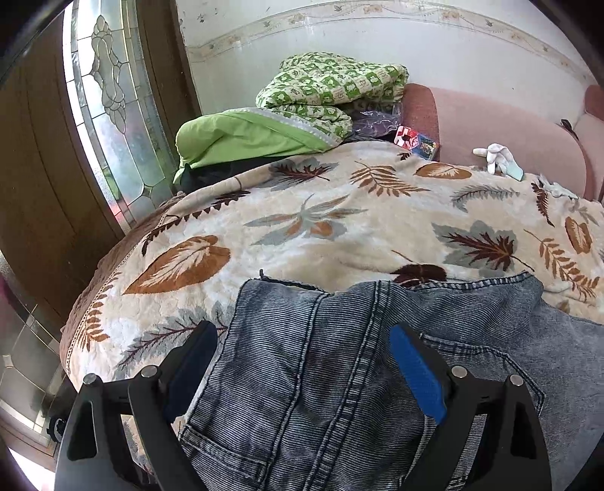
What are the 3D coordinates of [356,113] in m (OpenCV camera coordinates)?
(0.161, -0.425, 0.564)

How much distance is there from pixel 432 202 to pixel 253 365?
351 mm

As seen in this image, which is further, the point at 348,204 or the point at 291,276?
the point at 348,204

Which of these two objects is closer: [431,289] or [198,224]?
[431,289]

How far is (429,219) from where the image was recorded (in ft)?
0.96

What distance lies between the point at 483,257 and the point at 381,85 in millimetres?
521

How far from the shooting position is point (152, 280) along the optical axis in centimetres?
27.0

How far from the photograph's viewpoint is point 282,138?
0.46 m

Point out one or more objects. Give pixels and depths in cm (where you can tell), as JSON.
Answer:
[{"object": "green quilt", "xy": [302, 110], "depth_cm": 47.9}, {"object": "pants", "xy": [321, 378], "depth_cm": 12.5}, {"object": "pink headboard", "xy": [509, 132]}, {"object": "leaf-print blanket", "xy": [339, 226], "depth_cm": 30.2}, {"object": "white glove", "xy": [493, 158]}]

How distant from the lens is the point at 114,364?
17.7 centimetres

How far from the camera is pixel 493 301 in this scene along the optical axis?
0.440 ft

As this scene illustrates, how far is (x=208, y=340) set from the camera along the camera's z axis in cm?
9.7

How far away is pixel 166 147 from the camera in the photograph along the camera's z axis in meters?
0.76

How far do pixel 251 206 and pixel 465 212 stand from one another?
0.36 meters

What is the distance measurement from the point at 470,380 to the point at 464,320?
96 mm

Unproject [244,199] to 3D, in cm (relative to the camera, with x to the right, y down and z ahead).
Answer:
(-10.6, -11.2, 41.5)

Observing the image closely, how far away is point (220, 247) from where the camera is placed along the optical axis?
11.82 inches

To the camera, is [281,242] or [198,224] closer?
[281,242]
